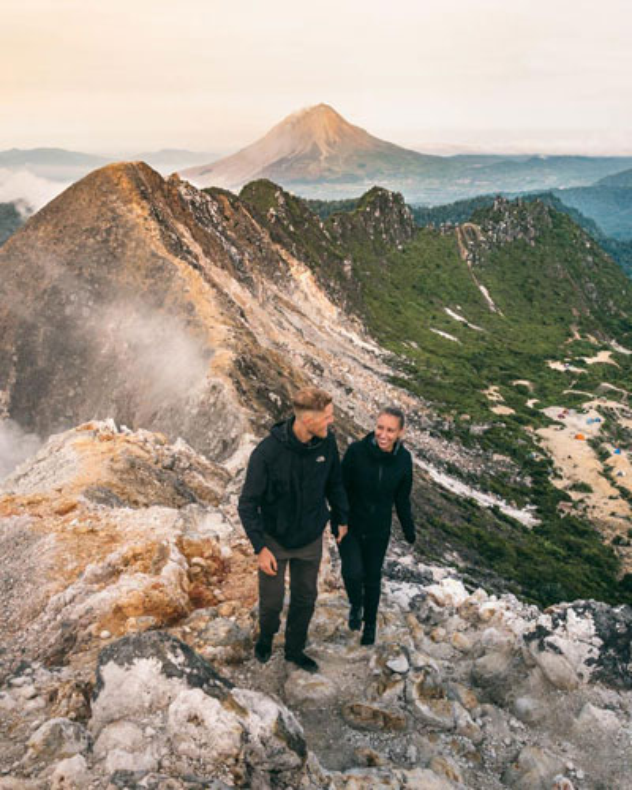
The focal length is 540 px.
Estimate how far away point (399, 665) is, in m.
6.617
